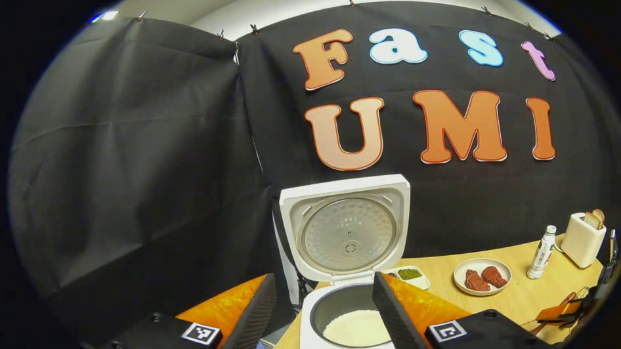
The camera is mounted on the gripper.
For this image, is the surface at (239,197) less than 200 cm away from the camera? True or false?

true

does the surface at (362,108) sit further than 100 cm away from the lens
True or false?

false

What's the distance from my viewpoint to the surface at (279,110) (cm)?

It's roughly 99.7 cm from the lens.

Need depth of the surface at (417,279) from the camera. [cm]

Estimated at 50.4 cm.

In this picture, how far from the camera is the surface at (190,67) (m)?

About 0.714 m from the camera.

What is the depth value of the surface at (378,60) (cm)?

The camera is 71.9 cm from the surface at (378,60).

